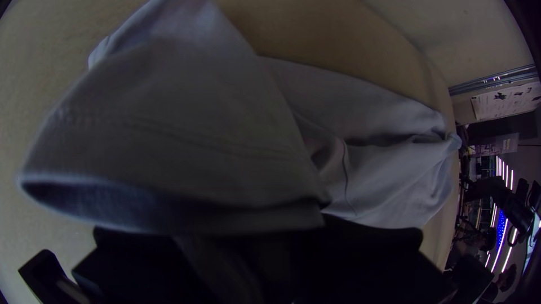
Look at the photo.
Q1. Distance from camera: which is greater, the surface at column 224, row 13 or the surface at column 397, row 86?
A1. the surface at column 397, row 86

